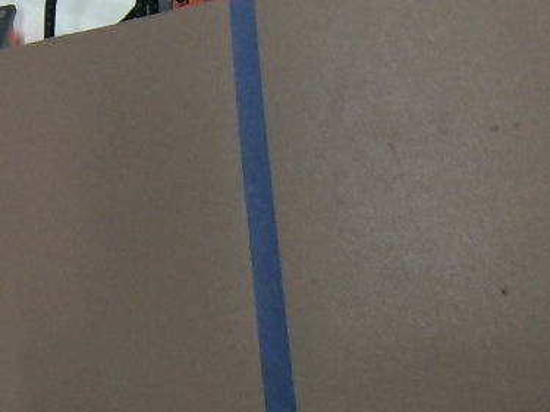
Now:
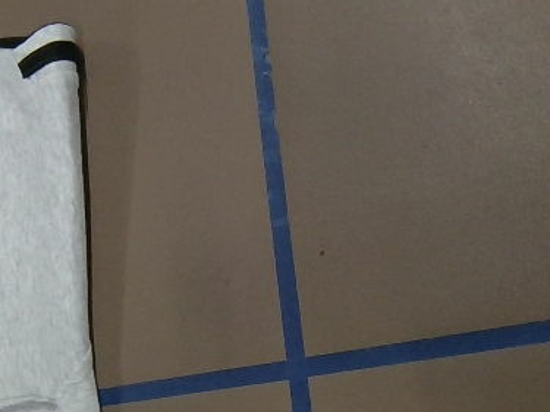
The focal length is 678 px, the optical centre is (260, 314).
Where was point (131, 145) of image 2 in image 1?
out of view
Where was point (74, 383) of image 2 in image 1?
out of view
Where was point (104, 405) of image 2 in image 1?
out of view
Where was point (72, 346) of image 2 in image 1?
out of view
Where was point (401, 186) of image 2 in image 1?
out of view
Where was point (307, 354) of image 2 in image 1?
out of view
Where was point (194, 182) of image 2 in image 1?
out of view
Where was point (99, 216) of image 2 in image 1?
out of view
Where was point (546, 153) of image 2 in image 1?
out of view
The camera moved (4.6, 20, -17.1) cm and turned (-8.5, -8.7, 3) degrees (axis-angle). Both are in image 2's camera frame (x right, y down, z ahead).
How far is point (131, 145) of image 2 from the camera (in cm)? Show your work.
In image 1: out of view, so can't triangulate
Estimated depth ~ 40.1 cm
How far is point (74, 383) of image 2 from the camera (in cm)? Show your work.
In image 1: out of view, so can't triangulate
Estimated depth ~ 37.9 cm
